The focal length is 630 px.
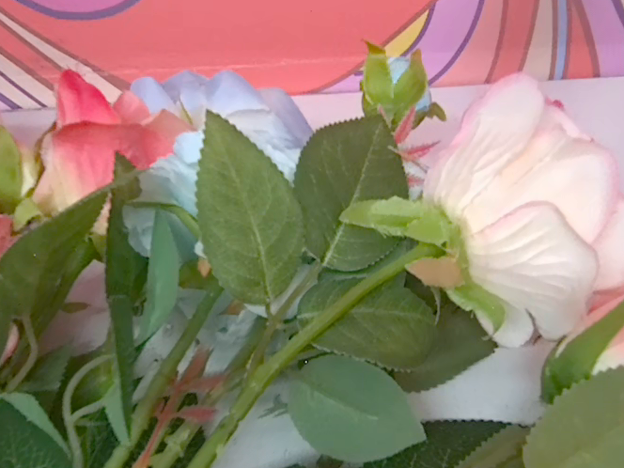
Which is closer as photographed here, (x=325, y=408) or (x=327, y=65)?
(x=325, y=408)

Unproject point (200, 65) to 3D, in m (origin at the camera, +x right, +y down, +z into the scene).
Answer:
(-0.069, -0.098, 0.423)

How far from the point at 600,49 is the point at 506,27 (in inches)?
2.59

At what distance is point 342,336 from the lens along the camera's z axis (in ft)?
0.595

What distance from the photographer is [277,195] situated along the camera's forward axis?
0.634 ft

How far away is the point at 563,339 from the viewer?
19.1cm

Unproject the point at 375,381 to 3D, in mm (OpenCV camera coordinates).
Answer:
(19, 42, 186)

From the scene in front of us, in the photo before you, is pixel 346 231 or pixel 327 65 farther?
pixel 327 65

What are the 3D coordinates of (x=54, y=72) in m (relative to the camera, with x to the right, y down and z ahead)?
(-0.162, -0.093, 0.430)

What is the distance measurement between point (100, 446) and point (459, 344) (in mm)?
113

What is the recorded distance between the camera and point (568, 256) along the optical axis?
18.6cm

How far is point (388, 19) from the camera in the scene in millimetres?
404

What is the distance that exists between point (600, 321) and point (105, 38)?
346 mm

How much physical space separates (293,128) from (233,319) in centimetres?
10.5

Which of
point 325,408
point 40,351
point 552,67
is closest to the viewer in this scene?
point 325,408

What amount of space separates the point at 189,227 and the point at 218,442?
0.204 feet

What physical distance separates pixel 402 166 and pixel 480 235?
39 millimetres

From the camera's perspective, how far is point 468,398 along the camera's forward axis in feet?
0.705

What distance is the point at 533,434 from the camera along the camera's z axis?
169 mm

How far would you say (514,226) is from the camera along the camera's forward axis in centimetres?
19.0

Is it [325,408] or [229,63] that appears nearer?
[325,408]

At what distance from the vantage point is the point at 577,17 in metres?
0.398

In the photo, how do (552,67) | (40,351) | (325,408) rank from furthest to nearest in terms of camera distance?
1. (552,67)
2. (40,351)
3. (325,408)
